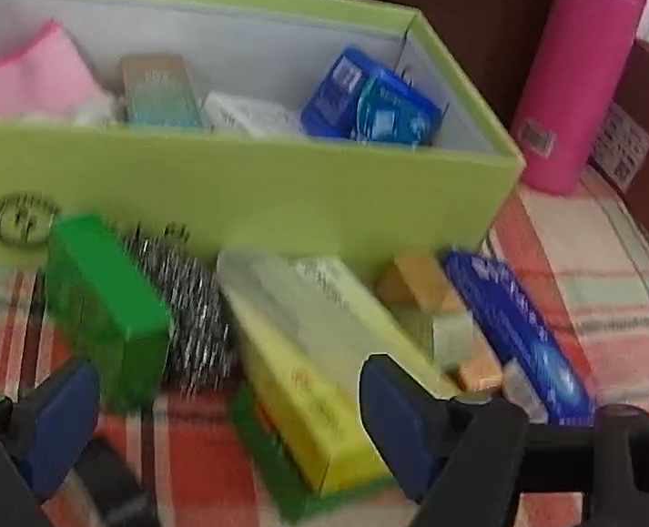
[request] Estimate how far from the lens the surface at 326,72 is. Use a full sentence.
[reply] The camera is separated from the surface at 326,72 by 17.0 inches.
[request] Need to know if the surface at 341,361 is further from the camera than the surface at 507,177.
[reply] No
[request] Looking from the camera, how much further away is the surface at 95,53 than the surface at 112,495? Use a full sentence.
[reply] Compared with the surface at 112,495, the surface at 95,53 is farther from the lens by 6.7 inches.
[request] Quick one: depth of the surface at 604,368? Use a full sentence.
[reply] From the viewpoint of this photo, the surface at 604,368 is 14.6 inches away.
